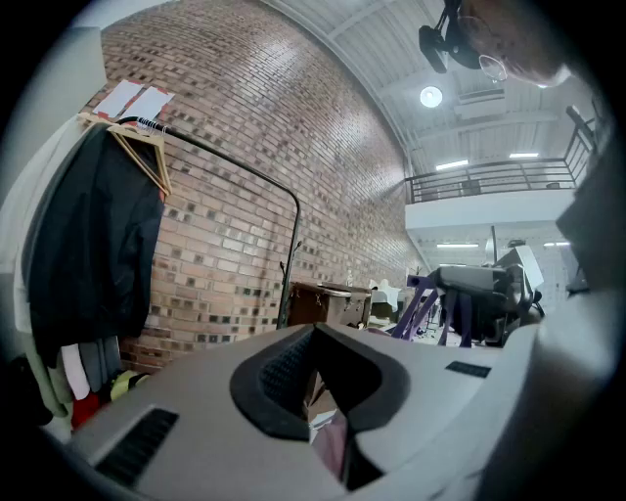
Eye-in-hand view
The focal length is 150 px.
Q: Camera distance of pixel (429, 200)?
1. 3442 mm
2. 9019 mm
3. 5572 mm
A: 1.
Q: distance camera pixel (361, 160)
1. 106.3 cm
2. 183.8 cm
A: 2.
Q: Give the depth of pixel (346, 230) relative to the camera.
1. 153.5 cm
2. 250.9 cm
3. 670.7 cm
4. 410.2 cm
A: 1.
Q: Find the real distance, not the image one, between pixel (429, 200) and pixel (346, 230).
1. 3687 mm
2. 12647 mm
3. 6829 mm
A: 1.
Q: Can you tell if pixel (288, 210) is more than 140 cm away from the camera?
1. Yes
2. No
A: 2.
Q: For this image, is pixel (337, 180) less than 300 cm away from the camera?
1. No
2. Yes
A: 2.
